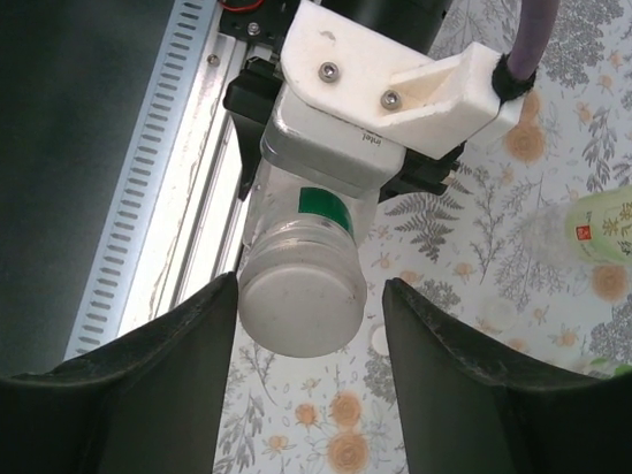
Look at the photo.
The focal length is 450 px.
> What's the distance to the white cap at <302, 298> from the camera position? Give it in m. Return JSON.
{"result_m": 0.138}
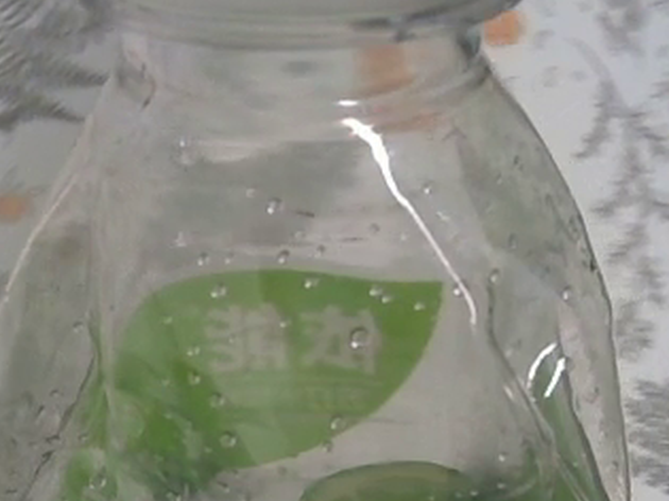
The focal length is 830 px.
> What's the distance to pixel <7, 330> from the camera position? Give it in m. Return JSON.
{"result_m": 0.344}
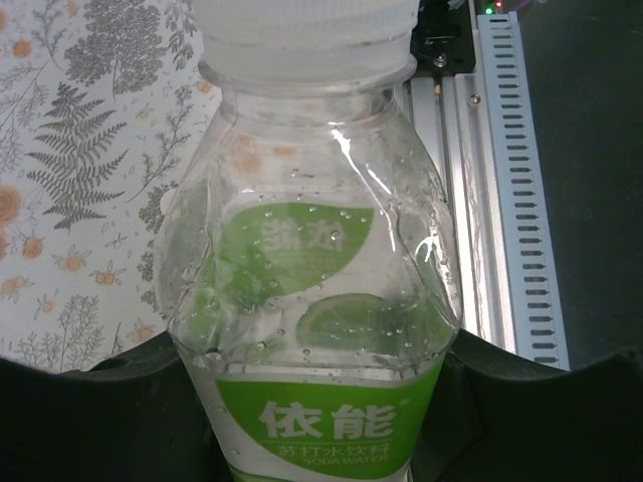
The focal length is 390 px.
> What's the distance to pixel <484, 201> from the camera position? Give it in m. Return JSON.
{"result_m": 0.350}
